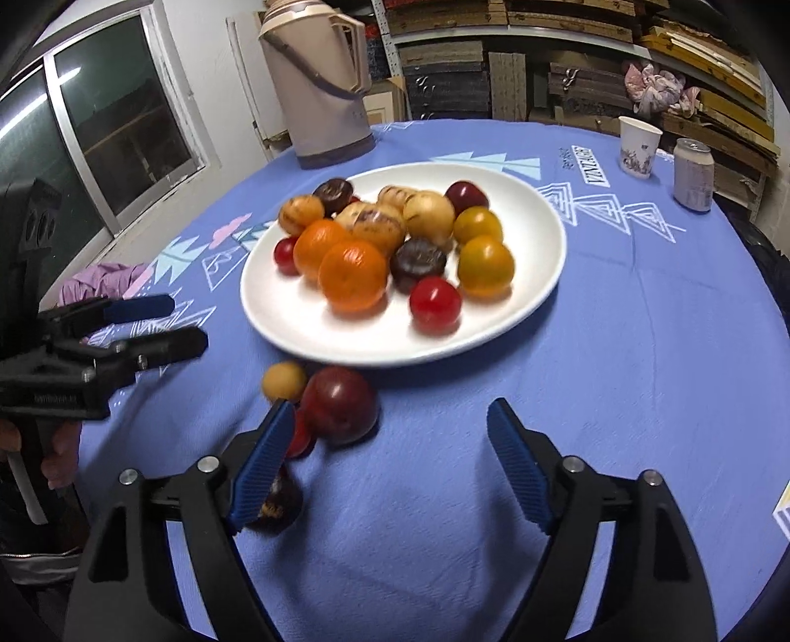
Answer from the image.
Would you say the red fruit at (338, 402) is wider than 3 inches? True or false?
false
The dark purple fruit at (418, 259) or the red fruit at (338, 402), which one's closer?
the red fruit
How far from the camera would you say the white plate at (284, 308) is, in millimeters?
225 millimeters
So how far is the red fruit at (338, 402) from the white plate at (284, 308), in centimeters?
11.5 centimeters
